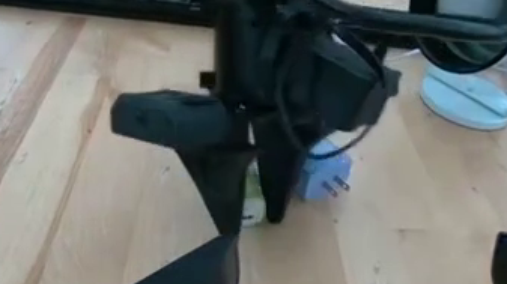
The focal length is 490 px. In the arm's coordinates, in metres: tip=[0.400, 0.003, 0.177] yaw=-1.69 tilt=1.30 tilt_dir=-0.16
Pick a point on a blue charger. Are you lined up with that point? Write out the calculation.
Blue charger: pixel (325, 173)
Spot straight below the gripper: below the image
Gap right in the image ≈ 0.013 m
Gap up in the image ≈ 0.208 m
Image right, in the arm's axes = (cos(yaw), sin(yaw)) = (cos(-1.69), sin(-1.69)) = (-0.119, -0.993)
Image up, in the arm's axes = (-sin(yaw), cos(yaw)) = (0.993, -0.119)
Move = gap right × image right + gap up × image up = 0.013 × (-0.119, -0.993) + 0.208 × (0.993, -0.119) = (0.205, -0.038) m
New position = tip + move = (0.400, 0.003) + (0.205, -0.038) = (0.605, -0.035) m
Distance to move = √(0.205² + (-0.038)²) = 0.208 m
Lined up (within 0.02 m)? 0.208 ≥ 0.02, so no
